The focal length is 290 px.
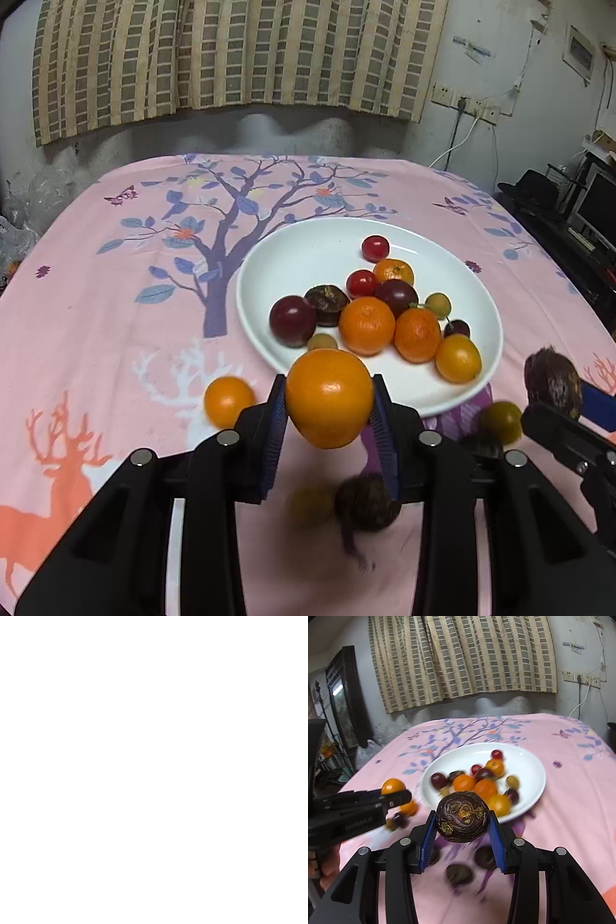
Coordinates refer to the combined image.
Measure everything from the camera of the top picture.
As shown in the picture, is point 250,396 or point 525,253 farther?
point 525,253

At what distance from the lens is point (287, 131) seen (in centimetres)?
88.7

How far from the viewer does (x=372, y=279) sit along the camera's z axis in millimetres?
267

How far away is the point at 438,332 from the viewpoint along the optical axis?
0.223 metres

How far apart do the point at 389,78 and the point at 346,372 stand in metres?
0.988

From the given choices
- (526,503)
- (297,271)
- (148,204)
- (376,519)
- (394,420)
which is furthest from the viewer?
(148,204)

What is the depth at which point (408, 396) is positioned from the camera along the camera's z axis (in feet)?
0.702

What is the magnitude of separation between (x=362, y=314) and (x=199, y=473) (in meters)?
0.177

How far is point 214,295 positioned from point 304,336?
11.3 centimetres

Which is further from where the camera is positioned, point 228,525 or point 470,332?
point 470,332

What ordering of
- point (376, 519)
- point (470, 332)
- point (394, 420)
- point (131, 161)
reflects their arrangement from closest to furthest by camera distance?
point (394, 420) → point (376, 519) → point (470, 332) → point (131, 161)

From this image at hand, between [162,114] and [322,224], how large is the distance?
0.671 m

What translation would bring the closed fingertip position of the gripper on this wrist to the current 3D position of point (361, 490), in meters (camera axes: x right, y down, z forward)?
(0.022, 0.075, 0.020)

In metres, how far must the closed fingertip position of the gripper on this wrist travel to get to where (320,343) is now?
0.089

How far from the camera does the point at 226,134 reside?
856mm

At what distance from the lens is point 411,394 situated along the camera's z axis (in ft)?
0.707

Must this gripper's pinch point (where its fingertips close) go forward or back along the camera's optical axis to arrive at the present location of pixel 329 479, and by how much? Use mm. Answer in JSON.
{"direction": "forward", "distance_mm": 40}

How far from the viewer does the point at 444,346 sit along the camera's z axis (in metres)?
0.214

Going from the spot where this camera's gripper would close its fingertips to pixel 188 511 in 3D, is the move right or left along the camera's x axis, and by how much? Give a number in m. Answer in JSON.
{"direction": "left", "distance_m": 0.036}

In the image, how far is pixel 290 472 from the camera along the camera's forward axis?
0.568ft

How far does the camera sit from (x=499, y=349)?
216mm

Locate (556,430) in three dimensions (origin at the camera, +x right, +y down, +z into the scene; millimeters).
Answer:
(101, 51, 79)

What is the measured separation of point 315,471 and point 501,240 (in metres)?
0.479

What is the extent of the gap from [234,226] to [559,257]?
106.9 centimetres

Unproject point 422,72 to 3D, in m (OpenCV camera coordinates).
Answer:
(0.343, -0.752, 0.645)

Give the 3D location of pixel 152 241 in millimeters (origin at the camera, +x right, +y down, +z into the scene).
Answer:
(-202, -85, 333)

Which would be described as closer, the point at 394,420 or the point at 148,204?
the point at 394,420
